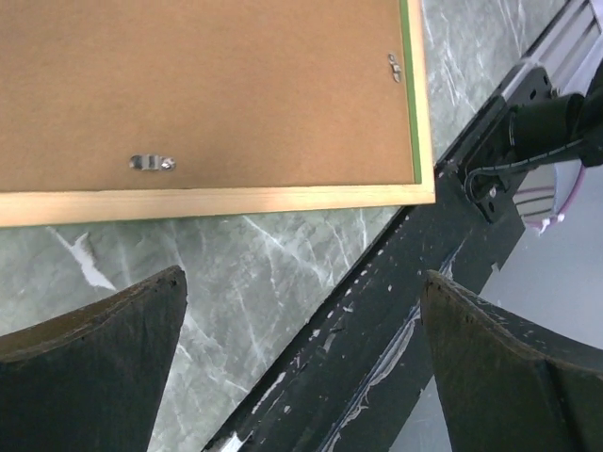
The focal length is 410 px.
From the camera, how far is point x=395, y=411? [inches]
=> 12.2
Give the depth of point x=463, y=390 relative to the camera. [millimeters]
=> 103
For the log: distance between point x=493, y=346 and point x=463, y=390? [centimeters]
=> 2.4
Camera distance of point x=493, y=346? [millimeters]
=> 85
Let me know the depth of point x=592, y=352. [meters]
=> 0.075
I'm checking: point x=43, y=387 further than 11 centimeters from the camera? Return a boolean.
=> false
